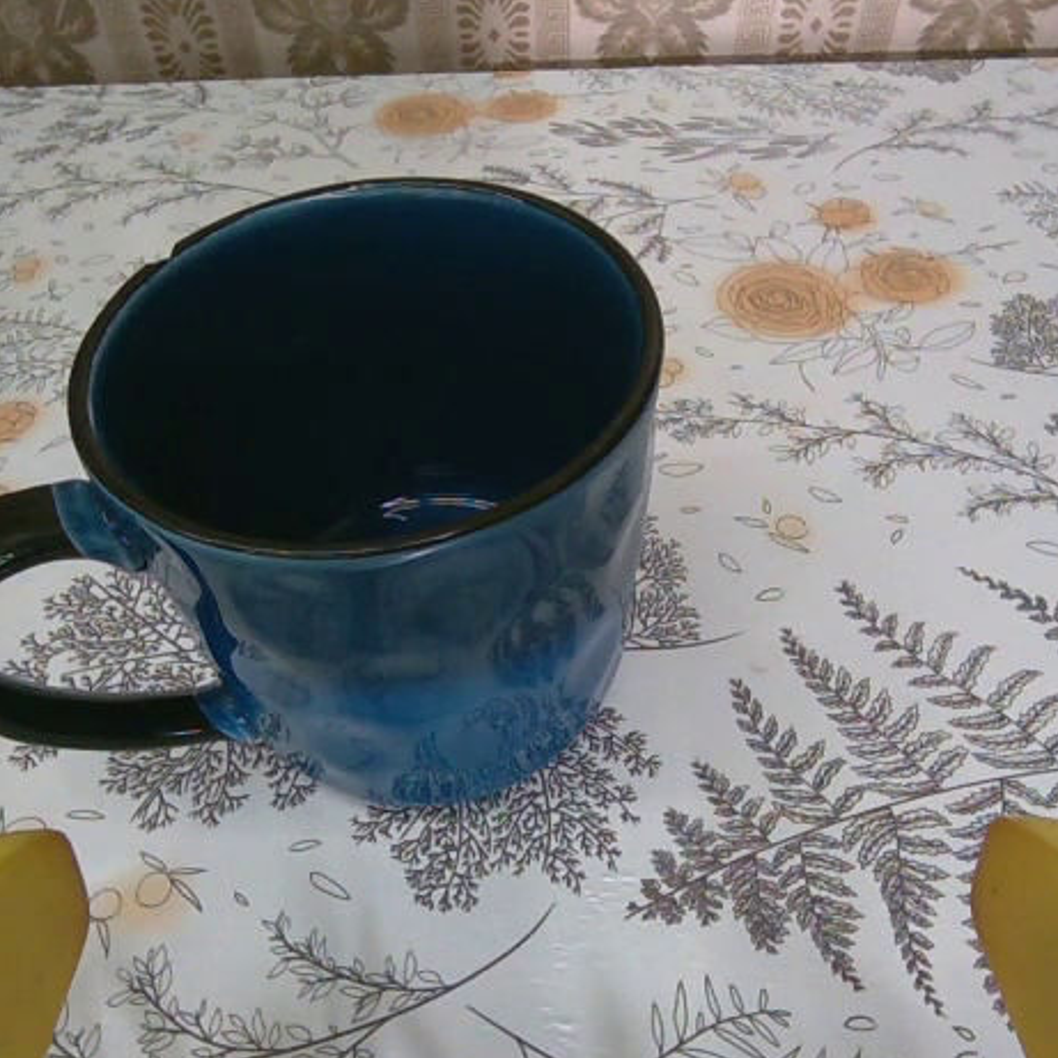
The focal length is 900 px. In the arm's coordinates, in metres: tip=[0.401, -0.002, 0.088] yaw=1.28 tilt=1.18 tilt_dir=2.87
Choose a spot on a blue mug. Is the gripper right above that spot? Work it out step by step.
Blue mug: pixel (361, 421)
Going straight down, the gripper lands at: (548, 1044)
Offset right in the picture ≈ -0.034 m
Offset up in the picture ≈ 0.107 m
Picture right, in the arm's axes = (cos(yaw), sin(yaw)) = (cos(1.28), sin(1.28)) = (0.287, 0.958)
Picture up, in the arm's axes = (-sin(yaw), cos(yaw)) = (-0.958, 0.287)
Move = offset right * picture right + offset up * picture up = -0.034 * (0.287, 0.958) + 0.107 * (-0.958, 0.287) = (-0.112, -0.002) m
Target = tip + move = (0.401, -0.002) + (-0.112, -0.002) = (0.289, -0.004) m
Distance to move = sqrt((-0.112)^2 + (-0.002)^2) = 0.112 m
Lined up (within 0.02 m)? 0.112 >= 0.02, so no
